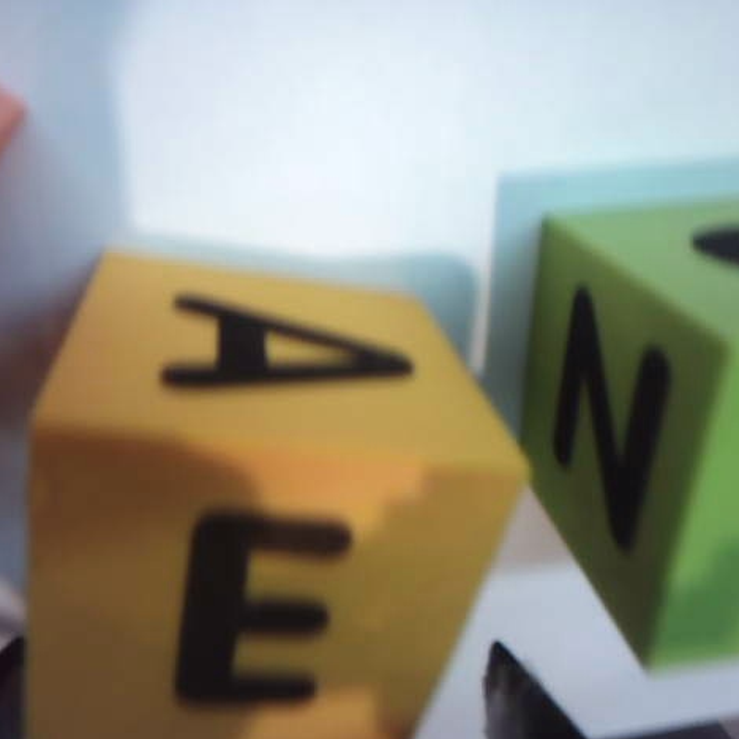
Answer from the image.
How much left-right adjustment before the fingers are lined up with the yellow alligator block? Use m.
Answer: 0.003 meters to the right
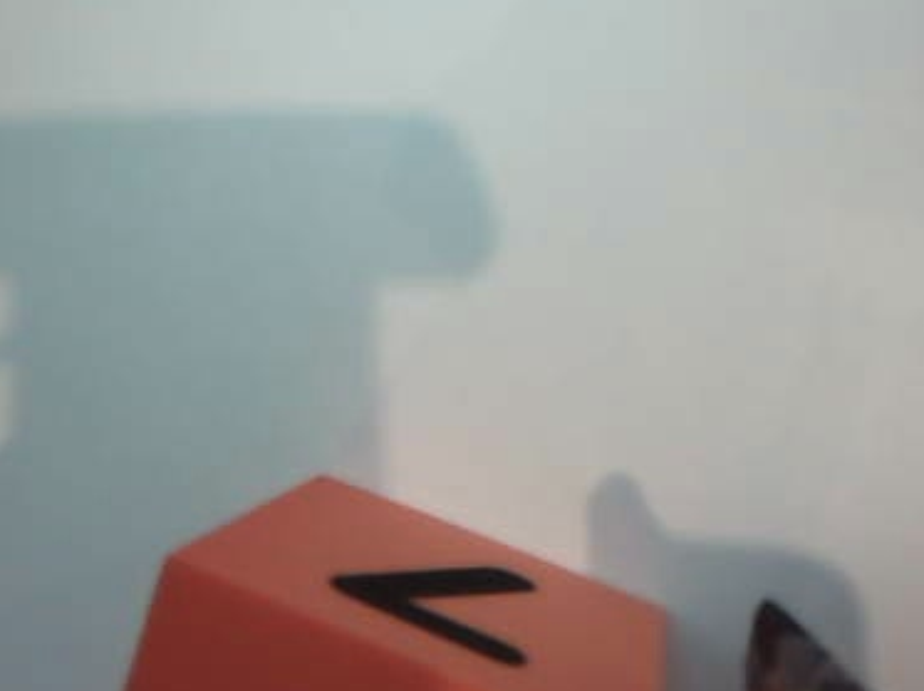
How much left-right adjustment before the fingers are lined up with the coral block at pixel (390, 647)? Use m.
Answer: 0.007 meters to the right
